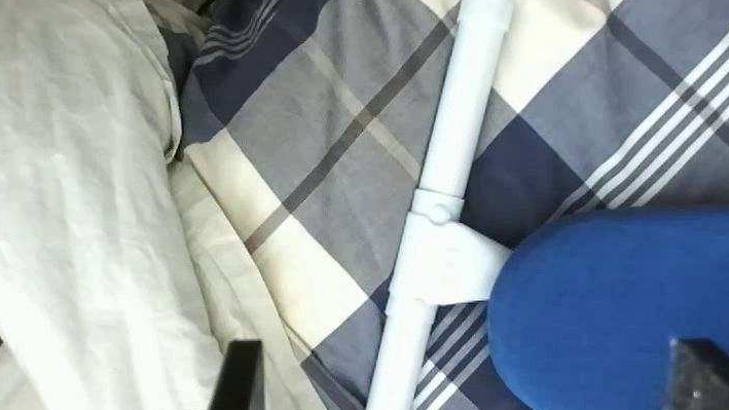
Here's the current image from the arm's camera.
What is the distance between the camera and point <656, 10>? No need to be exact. Maybe 48 centimetres.
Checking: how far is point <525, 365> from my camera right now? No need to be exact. Around 46 centimetres.
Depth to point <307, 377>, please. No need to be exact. Estimated at 50 centimetres.
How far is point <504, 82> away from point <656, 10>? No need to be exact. My estimate is 10 centimetres.
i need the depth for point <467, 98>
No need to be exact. 48 centimetres, roughly.
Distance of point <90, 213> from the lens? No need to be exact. 45 centimetres.
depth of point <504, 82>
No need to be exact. That's 49 centimetres.
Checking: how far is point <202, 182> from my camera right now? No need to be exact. About 49 centimetres.
